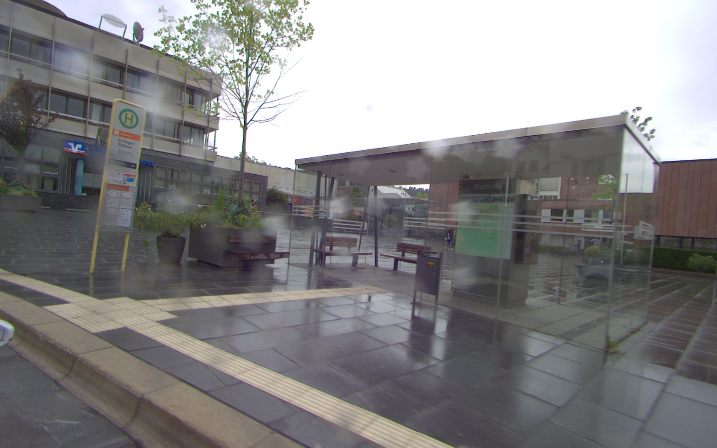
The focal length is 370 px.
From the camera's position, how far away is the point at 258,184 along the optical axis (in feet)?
125

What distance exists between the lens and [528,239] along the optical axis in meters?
7.01

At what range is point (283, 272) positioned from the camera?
28.5ft

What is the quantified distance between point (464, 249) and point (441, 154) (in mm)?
1984

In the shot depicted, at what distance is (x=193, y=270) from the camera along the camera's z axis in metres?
8.49

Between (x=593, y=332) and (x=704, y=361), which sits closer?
(x=704, y=361)

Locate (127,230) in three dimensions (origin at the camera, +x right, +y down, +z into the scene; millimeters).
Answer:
(-4333, -70, 6857)

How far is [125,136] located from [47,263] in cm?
302

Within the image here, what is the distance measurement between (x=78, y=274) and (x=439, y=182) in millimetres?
7267

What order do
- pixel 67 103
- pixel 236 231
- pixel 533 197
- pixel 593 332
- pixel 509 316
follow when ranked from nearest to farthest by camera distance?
1. pixel 593 332
2. pixel 509 316
3. pixel 533 197
4. pixel 236 231
5. pixel 67 103

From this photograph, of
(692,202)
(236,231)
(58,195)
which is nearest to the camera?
(236,231)

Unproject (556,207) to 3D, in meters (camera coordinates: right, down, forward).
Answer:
(26.36, -3.39, 49.48)

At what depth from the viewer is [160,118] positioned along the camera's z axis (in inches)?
1407

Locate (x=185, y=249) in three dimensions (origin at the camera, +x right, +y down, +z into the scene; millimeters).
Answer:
(-4135, 364, 8729)

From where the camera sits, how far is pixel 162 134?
1636 inches

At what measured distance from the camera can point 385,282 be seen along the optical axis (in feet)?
28.6

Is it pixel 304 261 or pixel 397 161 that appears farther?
pixel 304 261

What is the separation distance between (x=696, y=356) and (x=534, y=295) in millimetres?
4073

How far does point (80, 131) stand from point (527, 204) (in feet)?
118

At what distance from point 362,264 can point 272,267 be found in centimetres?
369

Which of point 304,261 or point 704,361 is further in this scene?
point 304,261

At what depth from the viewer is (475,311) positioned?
21.1 ft

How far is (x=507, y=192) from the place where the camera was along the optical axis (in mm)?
6976
